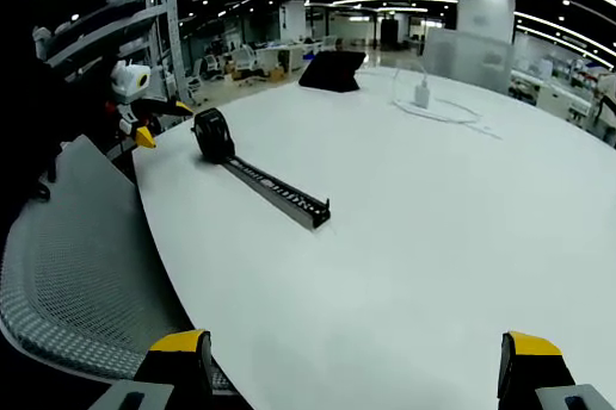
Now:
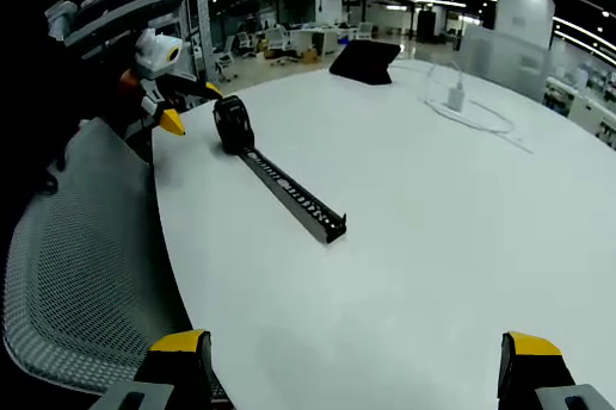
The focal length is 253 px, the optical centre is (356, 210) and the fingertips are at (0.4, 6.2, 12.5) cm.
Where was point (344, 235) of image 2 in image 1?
[329, 220]
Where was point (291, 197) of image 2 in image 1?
[276, 192]
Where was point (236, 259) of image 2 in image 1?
[228, 253]
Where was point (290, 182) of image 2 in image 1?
[273, 181]
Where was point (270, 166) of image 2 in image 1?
[252, 169]
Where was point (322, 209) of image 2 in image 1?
[306, 199]
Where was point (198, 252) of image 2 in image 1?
[190, 250]
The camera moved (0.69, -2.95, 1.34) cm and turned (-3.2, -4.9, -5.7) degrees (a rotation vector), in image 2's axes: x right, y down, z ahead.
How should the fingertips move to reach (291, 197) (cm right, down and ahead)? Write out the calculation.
Same point in image 1: (276, 192)
Lens distortion: small
Corrected for the turn = (276, 192) rotated by (3.2, 4.9, 5.7) degrees = (302, 172)
Shift in y = 172 - 197 = -25 px
Pixels from centre = 172 - 210 = -38 px
Depth = (focal length * move down - pixels from centre * move ahead) / shift = (253 * (-2.95) - (-38) * 1.34) / (-25) = (-746.35 - (-50.92)) / (-25) = -695.43 / (-25) = 27.8 cm
Right of the camera = (x - centre x) * depth / focal length = (291 - 356) * 27.8 / 253 = -7.1 cm
Down from the camera = (y - centre y) * depth / focal length = (197 - 210) * 27.8 / 253 = -1.4 cm
Offset = (right, down, depth) - fingertips = (-7.1, -1.4, 27.8) - (0.4, 6.2, 12.5) = (-7.5, -7.6, 15.3) cm
Between the fingers? no
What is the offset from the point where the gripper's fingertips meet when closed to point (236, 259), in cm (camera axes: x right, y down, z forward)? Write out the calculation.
Same point in image 1: (228, 253)
Lens distortion: significant, but it mostly cancels in the depth
Corrected for the turn = (228, 253) rotated by (3.2, 4.9, 5.7) degrees = (252, 226)
Shift in y = 226 - 259 = -33 px
Pixels from centre = 226 - 210 = 16 px
Depth = (focal length * move down - pixels from centre * move ahead) / shift = (253 * (-2.95) - 16 * 1.34) / (-33) = (-746.35 - 21.44) / (-33) = -767.79 / (-33) = 23.3 cm
Right of the camera ~ -12.1 cm
Down from the camera ~ 4.9 cm
Offset = (right, down, depth) - fingertips = (-12.1, 4.9, 23.3) - (0.4, 6.2, 12.5) = (-12.5, -1.3, 10.8) cm
Between the fingers? no
